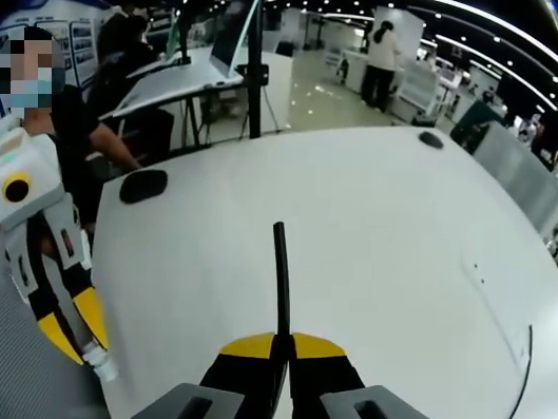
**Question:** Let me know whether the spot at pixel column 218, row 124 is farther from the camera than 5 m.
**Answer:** no

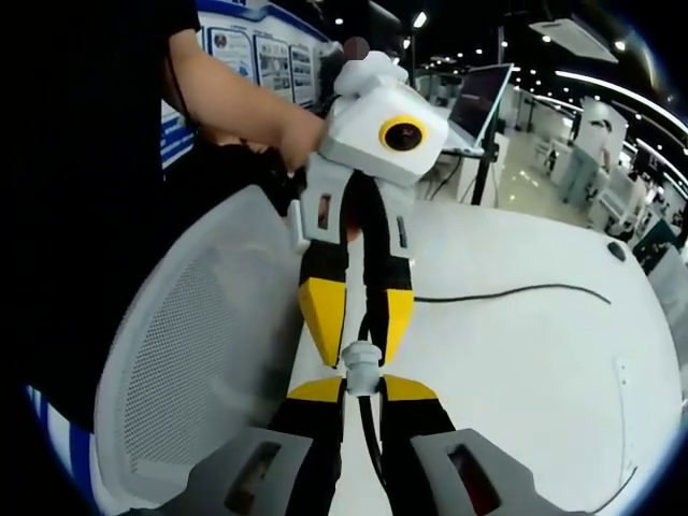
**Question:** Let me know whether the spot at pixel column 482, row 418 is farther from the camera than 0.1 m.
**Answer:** yes

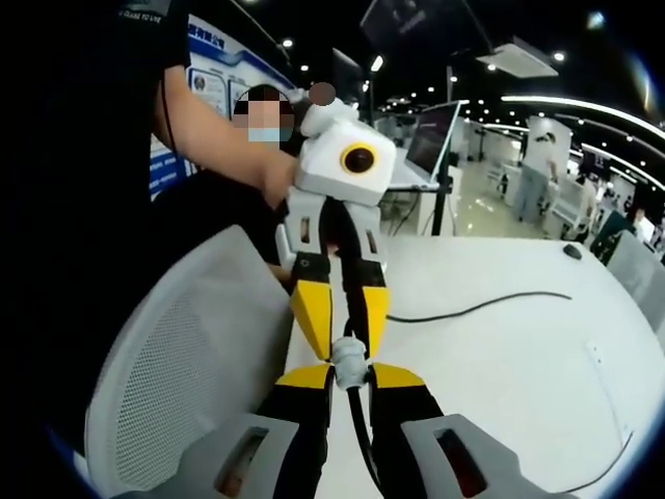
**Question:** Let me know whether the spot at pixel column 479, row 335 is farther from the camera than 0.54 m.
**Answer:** no

